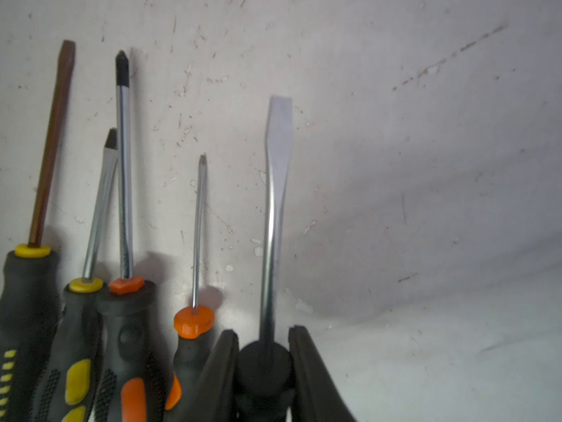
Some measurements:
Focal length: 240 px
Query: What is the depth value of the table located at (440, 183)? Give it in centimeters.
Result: 12.1 centimeters.
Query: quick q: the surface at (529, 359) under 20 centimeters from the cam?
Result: Yes.
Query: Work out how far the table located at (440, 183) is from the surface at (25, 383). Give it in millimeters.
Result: 223 millimeters.
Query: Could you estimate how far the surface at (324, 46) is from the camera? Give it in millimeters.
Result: 111 millimeters.
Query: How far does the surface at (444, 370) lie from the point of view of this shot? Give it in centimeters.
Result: 13.3 centimeters.
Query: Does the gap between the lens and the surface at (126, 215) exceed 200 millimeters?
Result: No.
